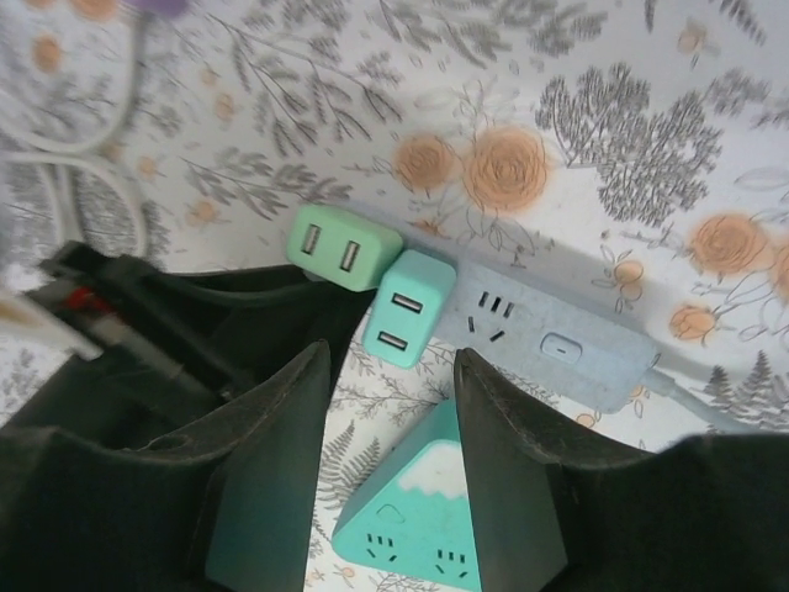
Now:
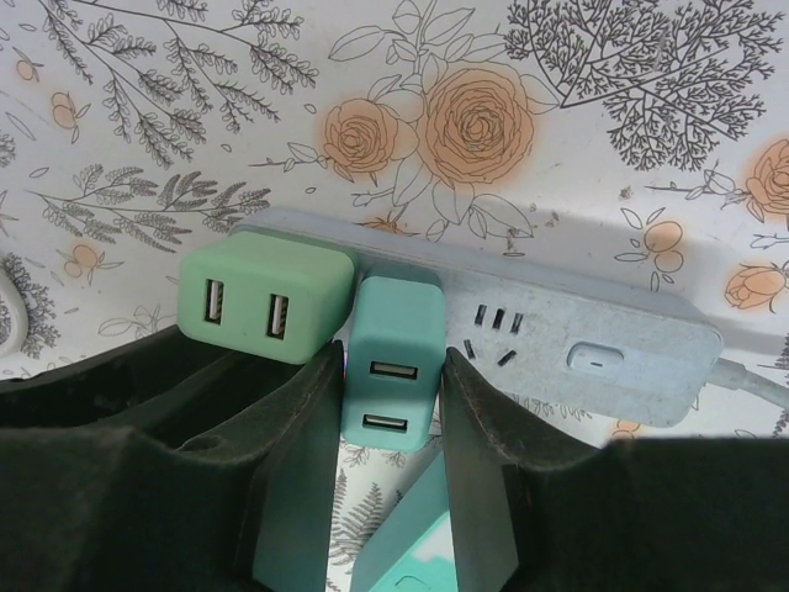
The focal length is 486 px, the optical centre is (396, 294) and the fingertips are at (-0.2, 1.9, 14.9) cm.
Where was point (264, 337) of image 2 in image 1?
[338, 269]
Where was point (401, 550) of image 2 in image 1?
[386, 480]
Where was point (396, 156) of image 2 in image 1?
[447, 179]
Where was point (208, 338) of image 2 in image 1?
[301, 263]
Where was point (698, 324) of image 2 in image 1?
[638, 333]
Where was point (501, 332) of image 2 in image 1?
[496, 315]
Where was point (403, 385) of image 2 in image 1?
[411, 315]
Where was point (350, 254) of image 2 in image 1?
[401, 235]
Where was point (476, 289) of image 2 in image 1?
[483, 278]
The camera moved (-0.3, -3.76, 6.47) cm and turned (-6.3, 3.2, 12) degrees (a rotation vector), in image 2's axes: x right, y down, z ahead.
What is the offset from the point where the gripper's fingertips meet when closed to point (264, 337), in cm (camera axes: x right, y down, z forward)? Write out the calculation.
In image 1: (338, 269)
Lens distortion: small
Without the rotation = (338, 269) rotated by (6.3, -3.2, -12) degrees = (300, 231)
Shift in y = 231 - 337 = -106 px
Pixels from centre = 231 - 294 = -63 px
Depth = (focal length × move down - pixels from centre × move ahead) / shift = (486 × (-3.76) - (-63) × 6.47) / (-106) = (-1827.36 - (-407.61)) / (-106) = -1419.75 / (-106) = 13.4 cm
Right of the camera = (x - centre x) × depth / focal length = (264 - 396) × 13.4 / 486 = -3.6 cm
Down from the camera = (y - centre y) × depth / focal length = (337 - 294) × 13.4 / 486 = 1.2 cm
Offset = (right, down, depth) - fingertips = (-3.6, 1.2, 13.4) - (-0.2, 1.9, 14.9) = (-3.4, -0.7, -1.5) cm
Would the fingertips close on that exact spot? maybe
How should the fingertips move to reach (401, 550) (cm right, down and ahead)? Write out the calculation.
In image 1: (386, 480)
Lens distortion: small
Without the rotation = (386, 480) rotated by (6.3, -3.2, -12) degrees = (392, 422)
Shift in y = 422 - 550 = -128 px
Pixels from centre = 422 - 294 = 128 px
Depth = (focal length × move down - pixels from centre × move ahead) / shift = (486 × (-3.76) - 128 × 6.47) / (-128) = (-1827.36 - 828.16) / (-128) = -2655.52 / (-128) = 20.7 cm
Right of the camera = (x - centre x) × depth / focal length = (401 - 396) × 20.7 / 486 = 0.2 cm
Down from the camera = (y - centre y) × depth / focal length = (550 - 294) × 20.7 / 486 = 10.9 cm
Offset = (right, down, depth) - fingertips = (0.2, 10.9, 20.7) - (-0.2, 1.9, 14.9) = (0.4, 9.0, 5.8) cm
Would the fingertips close on that exact spot? no
